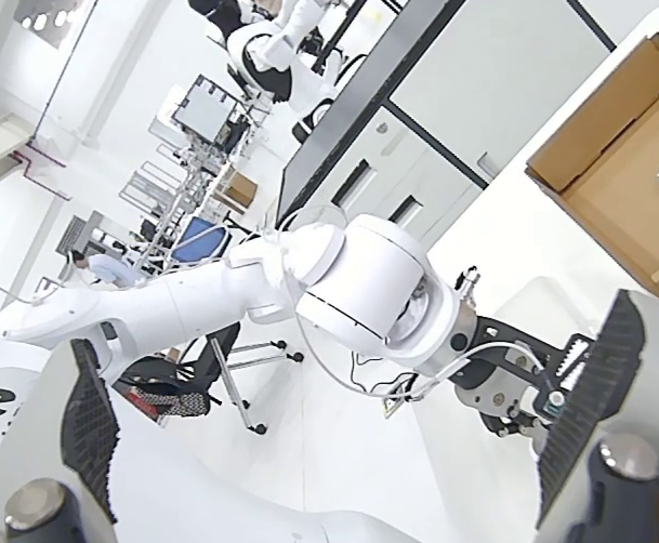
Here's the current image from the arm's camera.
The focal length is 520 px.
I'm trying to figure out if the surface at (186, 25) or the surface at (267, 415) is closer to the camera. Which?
the surface at (267, 415)
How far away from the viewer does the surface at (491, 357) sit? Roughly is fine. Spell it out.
sixteen inches
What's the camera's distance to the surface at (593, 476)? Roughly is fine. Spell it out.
three inches
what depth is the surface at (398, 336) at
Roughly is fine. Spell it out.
seventeen inches
